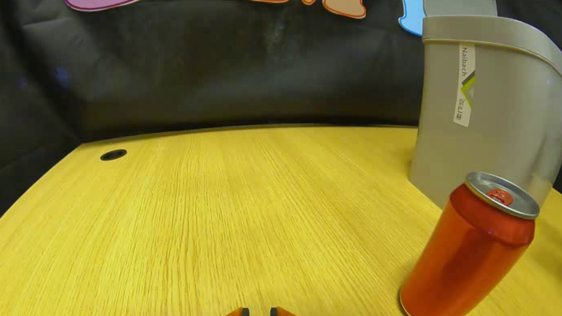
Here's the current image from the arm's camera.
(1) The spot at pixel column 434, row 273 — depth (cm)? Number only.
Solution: 12.7
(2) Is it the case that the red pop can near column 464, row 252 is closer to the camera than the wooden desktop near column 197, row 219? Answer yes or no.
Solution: yes
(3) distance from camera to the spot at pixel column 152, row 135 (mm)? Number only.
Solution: 518
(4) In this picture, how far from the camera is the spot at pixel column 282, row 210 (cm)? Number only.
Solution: 27.7
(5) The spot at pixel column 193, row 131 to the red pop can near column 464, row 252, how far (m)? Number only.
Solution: 0.538
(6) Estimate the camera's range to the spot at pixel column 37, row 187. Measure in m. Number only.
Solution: 0.294
